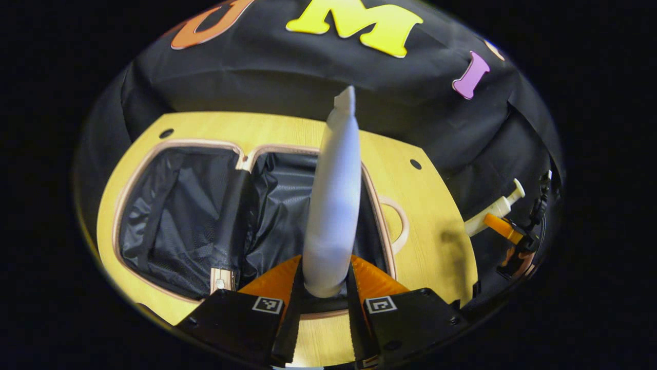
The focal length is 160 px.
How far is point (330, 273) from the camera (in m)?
0.09
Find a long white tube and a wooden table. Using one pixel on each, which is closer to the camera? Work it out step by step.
Long white tube: pixel (336, 200), depth ≈ 8.9 cm
Wooden table: pixel (441, 246), depth ≈ 32.3 cm
Depths: 8.9 < 32.3
Closer: long white tube
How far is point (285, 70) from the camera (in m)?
0.31
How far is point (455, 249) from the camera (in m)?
0.33
